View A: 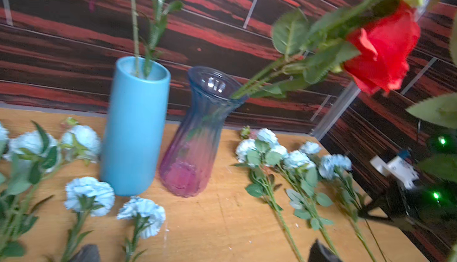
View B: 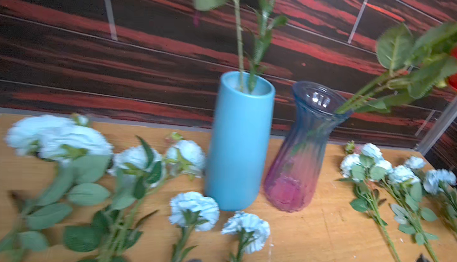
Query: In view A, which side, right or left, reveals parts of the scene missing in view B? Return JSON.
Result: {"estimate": "right"}
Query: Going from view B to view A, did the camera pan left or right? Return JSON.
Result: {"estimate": "right"}
